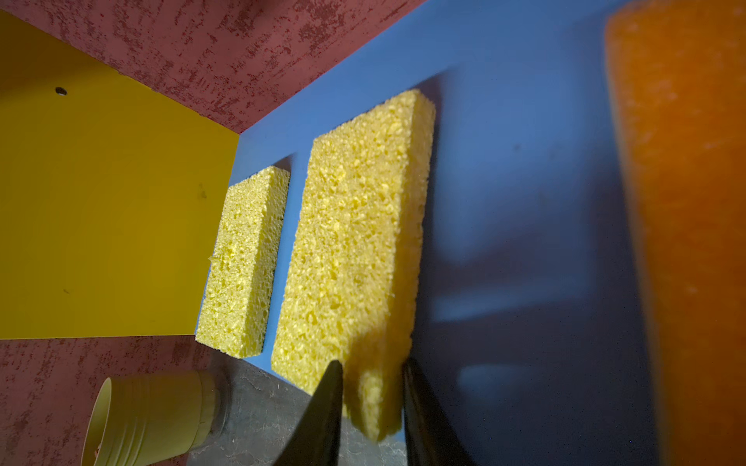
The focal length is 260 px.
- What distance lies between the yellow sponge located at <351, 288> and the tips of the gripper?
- 3.0 cm
